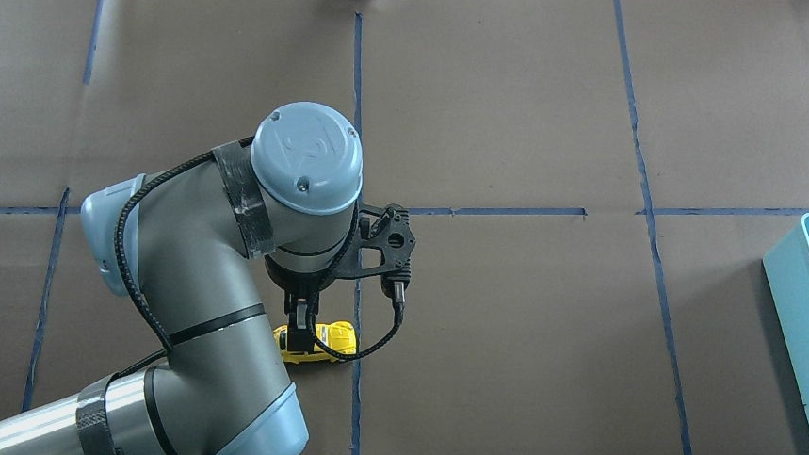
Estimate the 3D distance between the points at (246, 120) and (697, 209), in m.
0.64
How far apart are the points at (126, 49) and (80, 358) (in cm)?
47.2
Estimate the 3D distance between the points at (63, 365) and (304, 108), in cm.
54.7
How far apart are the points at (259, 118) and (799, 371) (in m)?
0.78
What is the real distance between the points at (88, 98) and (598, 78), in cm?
75.2
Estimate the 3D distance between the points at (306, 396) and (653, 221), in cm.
52.1
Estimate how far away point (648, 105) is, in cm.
96.9
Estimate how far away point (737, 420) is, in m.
0.80
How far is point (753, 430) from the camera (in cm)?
79.5
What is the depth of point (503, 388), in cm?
81.6
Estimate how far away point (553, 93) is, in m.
0.97
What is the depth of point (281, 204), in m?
0.45
